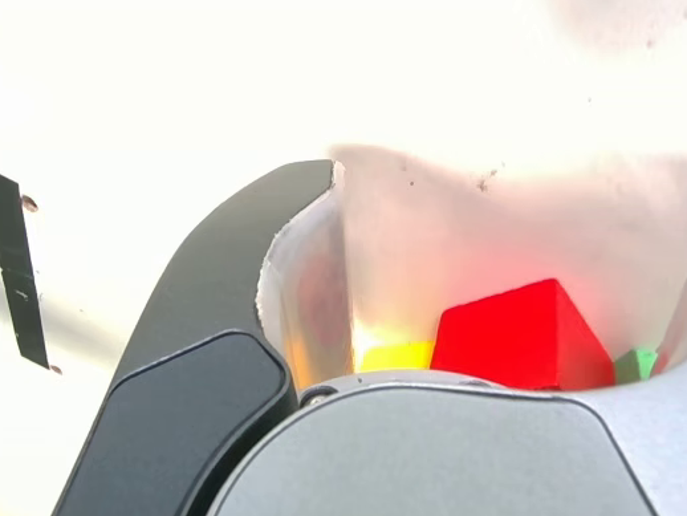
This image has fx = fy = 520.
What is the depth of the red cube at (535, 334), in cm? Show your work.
Actual size ~ 4.7 cm
Edge pixels: (438, 334), (593, 334)
Size in the image = 593 - 438 = 155 px
Distance = focal length * actual size / size in the image = 520 * 4.7 / 155 = 15.8 cm
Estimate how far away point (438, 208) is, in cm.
15.4
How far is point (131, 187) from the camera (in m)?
0.190
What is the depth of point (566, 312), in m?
0.150
